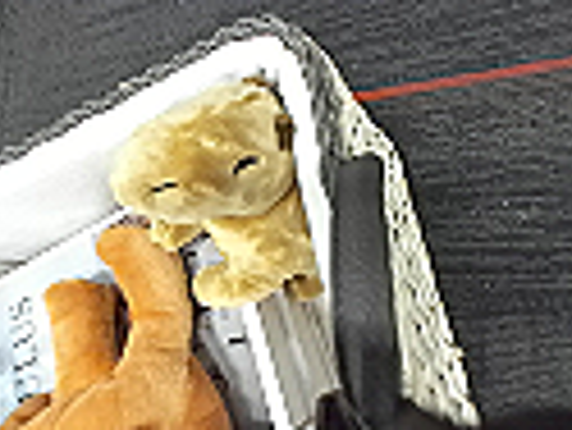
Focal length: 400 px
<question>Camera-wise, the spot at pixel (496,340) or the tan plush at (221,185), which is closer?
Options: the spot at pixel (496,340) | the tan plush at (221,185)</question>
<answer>the tan plush at (221,185)</answer>
